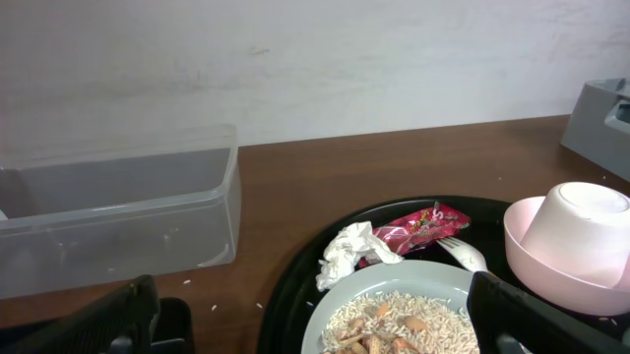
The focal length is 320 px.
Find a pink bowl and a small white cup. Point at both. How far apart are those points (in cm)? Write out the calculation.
Pink bowl: at (583, 296), depth ≈ 24.1 cm
Small white cup: at (576, 239), depth ≈ 24.9 cm
Gap in the image plane ≈ 4.2 cm
Depth gap = 24.9 - 24.1 = 0.8 cm
Total distance = sqrt(gap in the image plane^2 + depth gap^2) = sqrt(4.2^2 + 0.8^2) = 4.3 cm
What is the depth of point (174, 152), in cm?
43.5
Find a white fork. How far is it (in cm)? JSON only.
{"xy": [465, 252], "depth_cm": 31.0}
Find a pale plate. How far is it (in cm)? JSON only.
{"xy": [431, 279], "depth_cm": 28.5}
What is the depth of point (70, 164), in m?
0.43
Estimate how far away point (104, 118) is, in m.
0.56
